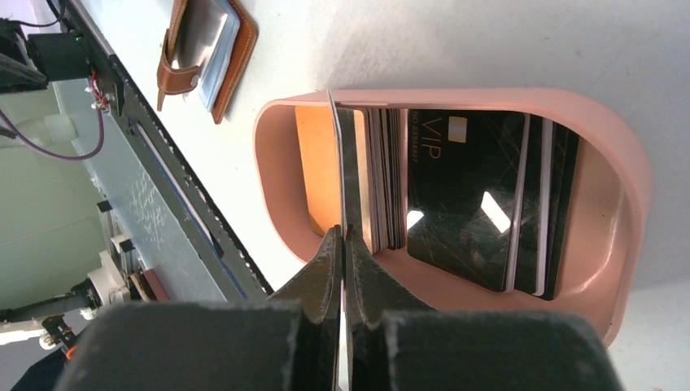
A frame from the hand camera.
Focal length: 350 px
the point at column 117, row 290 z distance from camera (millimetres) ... 1008
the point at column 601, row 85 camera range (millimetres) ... 122
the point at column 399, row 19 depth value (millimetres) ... 166
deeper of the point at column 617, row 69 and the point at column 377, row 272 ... point at column 617, row 69
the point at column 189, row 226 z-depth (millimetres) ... 477
